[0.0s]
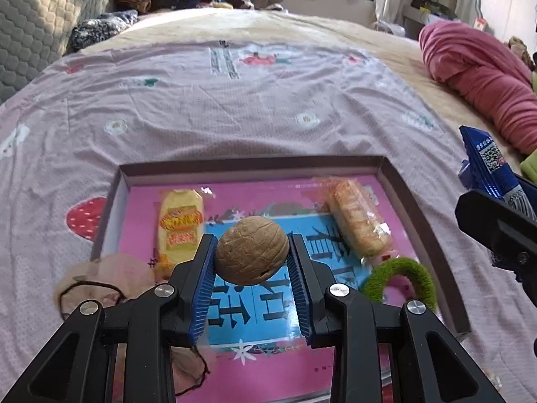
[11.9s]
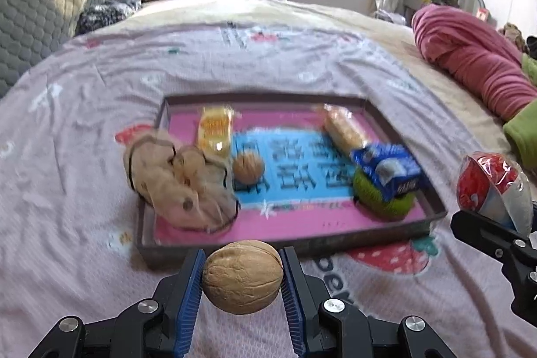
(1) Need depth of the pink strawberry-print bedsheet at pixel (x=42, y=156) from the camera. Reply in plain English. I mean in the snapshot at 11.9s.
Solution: The camera sees the pink strawberry-print bedsheet at pixel (x=42, y=156) at a depth of 0.286 m.
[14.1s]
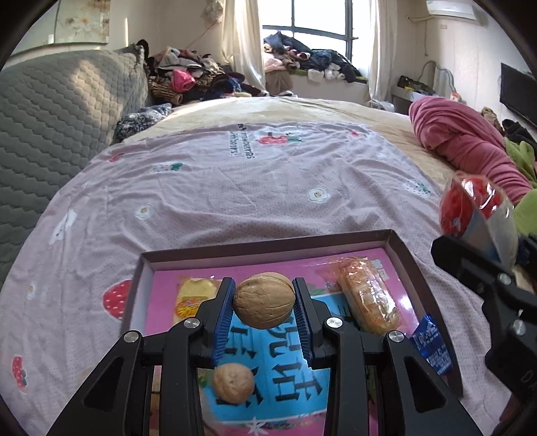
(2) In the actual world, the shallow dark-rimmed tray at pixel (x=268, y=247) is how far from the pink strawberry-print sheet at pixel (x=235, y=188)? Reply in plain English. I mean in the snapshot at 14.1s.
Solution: The estimated distance from the pink strawberry-print sheet at pixel (x=235, y=188) to the shallow dark-rimmed tray at pixel (x=268, y=247) is 0.141 m.
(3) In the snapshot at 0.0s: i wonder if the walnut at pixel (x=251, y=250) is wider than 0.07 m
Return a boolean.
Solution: false
